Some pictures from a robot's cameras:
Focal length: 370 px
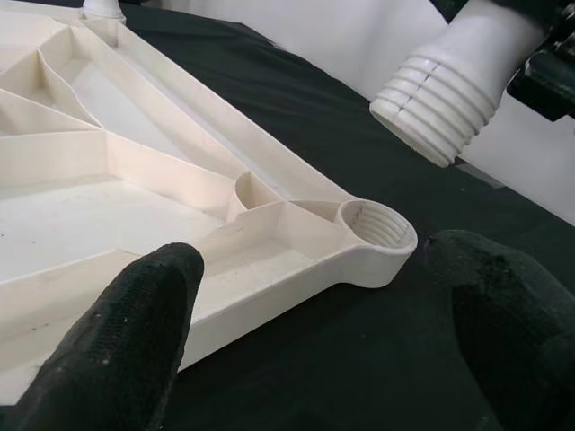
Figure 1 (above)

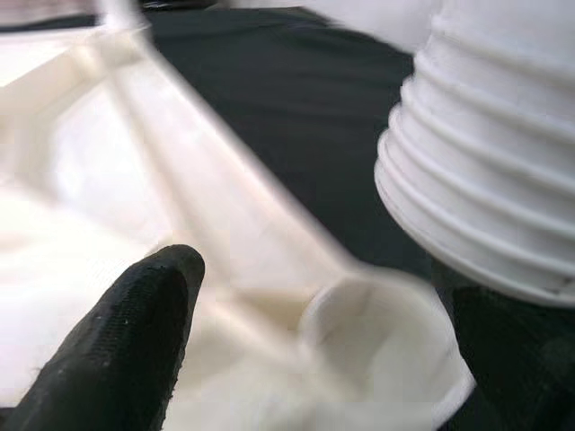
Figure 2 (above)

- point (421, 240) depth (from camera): 7.6 cm
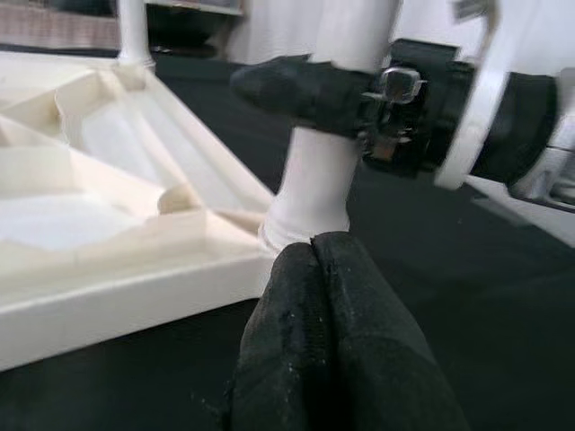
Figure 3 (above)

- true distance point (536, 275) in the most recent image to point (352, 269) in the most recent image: 40.3 cm
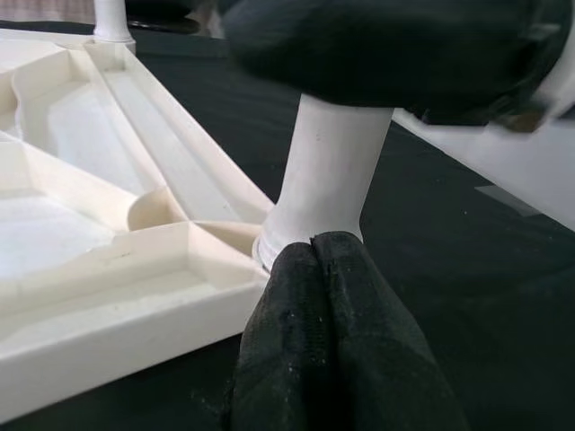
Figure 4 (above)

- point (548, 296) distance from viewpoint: 32.0 cm
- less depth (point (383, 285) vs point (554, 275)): point (383, 285)
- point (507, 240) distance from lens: 39.0 cm
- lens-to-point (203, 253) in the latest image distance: 19.3 cm
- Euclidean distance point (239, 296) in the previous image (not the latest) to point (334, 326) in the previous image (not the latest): 15.7 cm
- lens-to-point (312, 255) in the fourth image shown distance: 8.3 cm
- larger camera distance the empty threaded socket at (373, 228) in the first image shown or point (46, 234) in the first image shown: the empty threaded socket at (373, 228) in the first image shown
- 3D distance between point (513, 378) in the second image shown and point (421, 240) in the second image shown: 3.1 cm
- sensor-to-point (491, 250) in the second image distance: 6.5 cm
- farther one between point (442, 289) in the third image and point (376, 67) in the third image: point (442, 289) in the third image
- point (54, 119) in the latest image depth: 32.5 cm
